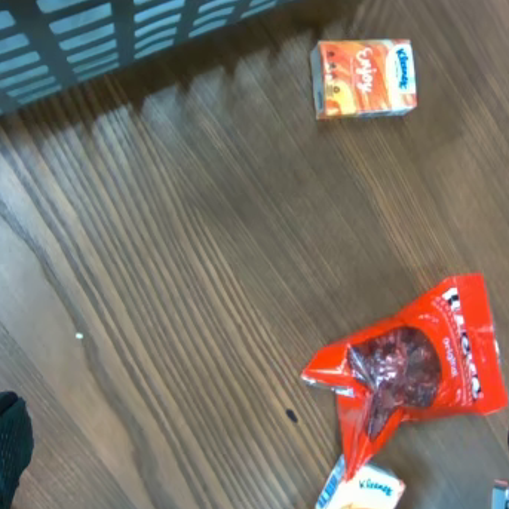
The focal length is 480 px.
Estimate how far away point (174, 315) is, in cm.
34.7
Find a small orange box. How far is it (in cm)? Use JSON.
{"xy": [364, 69], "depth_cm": 34.6}
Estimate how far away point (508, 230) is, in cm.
40.7
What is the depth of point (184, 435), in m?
0.35
